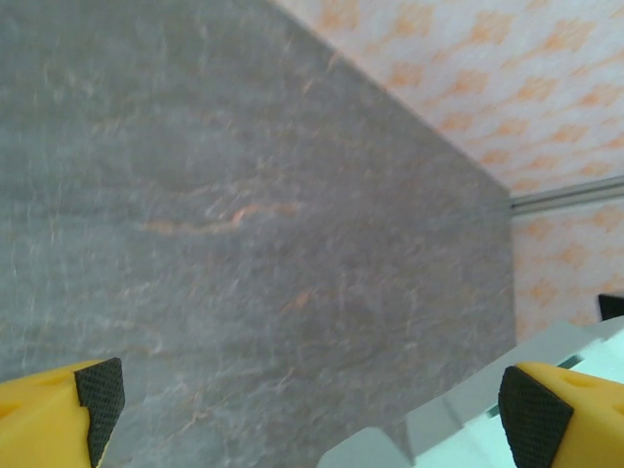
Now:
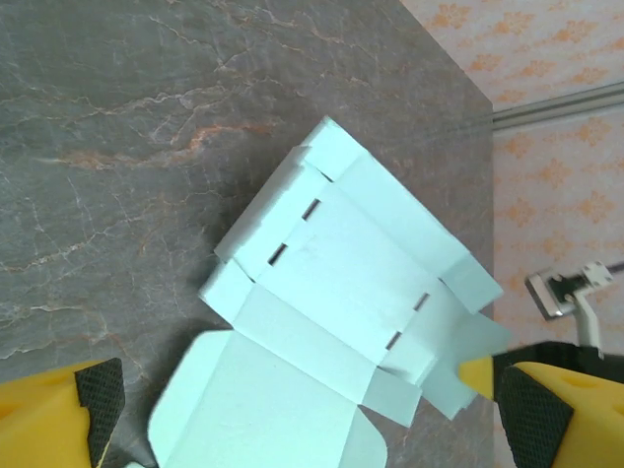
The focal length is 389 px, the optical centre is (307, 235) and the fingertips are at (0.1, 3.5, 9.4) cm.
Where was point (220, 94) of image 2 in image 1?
[258, 183]
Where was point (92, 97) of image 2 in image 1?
[170, 185]
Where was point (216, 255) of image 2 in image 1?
[245, 301]
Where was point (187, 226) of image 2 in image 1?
[226, 277]
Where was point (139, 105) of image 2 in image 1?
[201, 192]
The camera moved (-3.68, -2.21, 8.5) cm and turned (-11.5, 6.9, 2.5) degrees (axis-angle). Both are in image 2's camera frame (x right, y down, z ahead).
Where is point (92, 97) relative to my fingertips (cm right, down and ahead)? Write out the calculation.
Match in image 1: (170, 185)
Lens distortion: small, but the point shifts too little to triangulate reliably
Depth by eye ≈ 22.6 cm
Right of the camera ≈ -12.7 cm
Down from the camera ≈ -8.1 cm
From the fingertips = (right, down, depth) − fingertips = (-12.7, -8.1, 22.6) − (0.1, 3.5, 9.4) = (-12.8, -11.6, 13.2) cm
Would the fingertips close on that exact spot? no
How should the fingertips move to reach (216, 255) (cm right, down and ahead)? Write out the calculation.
Match in image 1: (245, 301)
Lens distortion: small
Corrected for the turn = (245, 301) rotated by (11.5, -6.9, -2.5) degrees = (198, 227)
Disparity in y = 227 − 255 = -28 px
Pixels from centre = 227 − 235 = -8 px
Depth = (focal length × move down − pixels from centre × move ahead) / disparity = (389 × (-2.21) − (-8) × 8.5) / (-28) = (-859.69 − (-68)) / (-28) = -791.69 / (-28) = 28.3 cm
Right of the camera = (x − centre x) × depth / focal length = (216 − 307) × 28.3 / 389 = -6.6 cm
Down from the camera = (y − centre y) × depth / focal length = (255 − 235) × 28.3 / 389 = 1.5 cm
From the fingertips = (right, down, depth) − fingertips = (-6.6, 1.5, 28.3) − (0.1, 3.5, 9.4) = (-6.7, -2.0, 18.9) cm
Would the fingertips close on that exact spot? no
